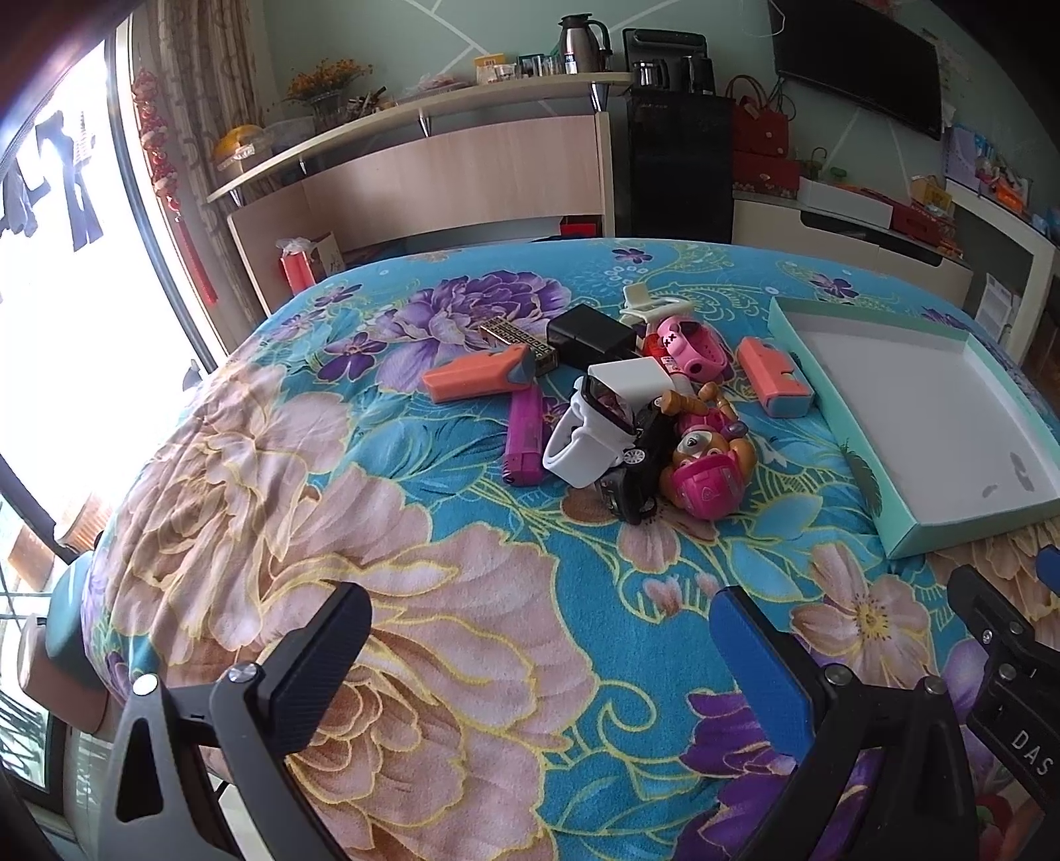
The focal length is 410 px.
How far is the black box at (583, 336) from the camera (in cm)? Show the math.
Physical size ≈ 5.7 cm
Edge pixels: (547, 345), (627, 326)
Size in the image = √((627 - 547)² + (345 - 326)²) = 82 px
Depth = focal length · physical size / size in the image = 410 · 5.7 / 82 = 28.5 cm
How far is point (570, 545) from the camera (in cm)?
18.2
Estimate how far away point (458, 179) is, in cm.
120.7
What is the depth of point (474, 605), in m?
0.166
